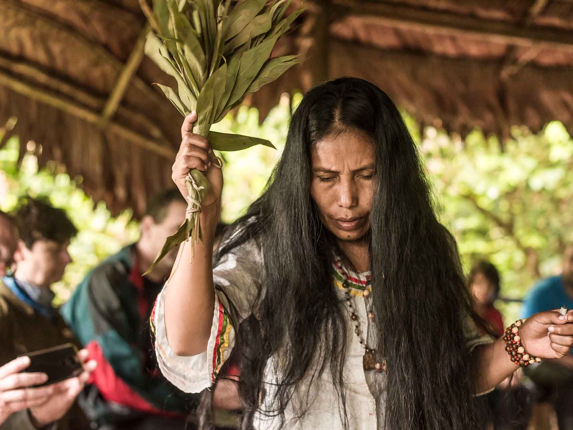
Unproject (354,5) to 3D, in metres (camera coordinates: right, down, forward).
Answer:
(0.38, -1.18, 3.88)

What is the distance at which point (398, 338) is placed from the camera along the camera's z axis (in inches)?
67.7

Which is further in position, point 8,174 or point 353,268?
point 8,174

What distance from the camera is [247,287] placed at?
1.71 metres

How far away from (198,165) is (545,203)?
27.5ft

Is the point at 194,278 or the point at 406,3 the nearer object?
the point at 194,278

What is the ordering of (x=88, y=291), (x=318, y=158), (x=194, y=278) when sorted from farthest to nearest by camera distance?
(x=88, y=291) → (x=318, y=158) → (x=194, y=278)

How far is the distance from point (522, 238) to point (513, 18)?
5373mm

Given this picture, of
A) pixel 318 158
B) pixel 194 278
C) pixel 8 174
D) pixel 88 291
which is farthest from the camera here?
pixel 8 174

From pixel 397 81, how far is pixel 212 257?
10.4 feet

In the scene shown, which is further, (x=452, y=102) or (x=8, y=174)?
(x=8, y=174)

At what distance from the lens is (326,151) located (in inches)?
66.7

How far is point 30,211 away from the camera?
10.5ft

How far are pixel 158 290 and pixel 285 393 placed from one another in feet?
6.51

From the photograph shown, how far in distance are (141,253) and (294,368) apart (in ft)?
7.05

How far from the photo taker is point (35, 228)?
3.18 meters

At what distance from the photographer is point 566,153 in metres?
8.69

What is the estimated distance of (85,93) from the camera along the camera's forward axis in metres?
4.29

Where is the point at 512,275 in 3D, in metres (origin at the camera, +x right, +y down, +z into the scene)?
(3.02, 0.81, 9.17)

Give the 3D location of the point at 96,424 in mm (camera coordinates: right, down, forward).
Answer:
(-902, 995, 3276)

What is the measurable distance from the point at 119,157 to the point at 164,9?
11.1 feet

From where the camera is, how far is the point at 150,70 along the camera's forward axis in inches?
170

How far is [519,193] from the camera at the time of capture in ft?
29.7
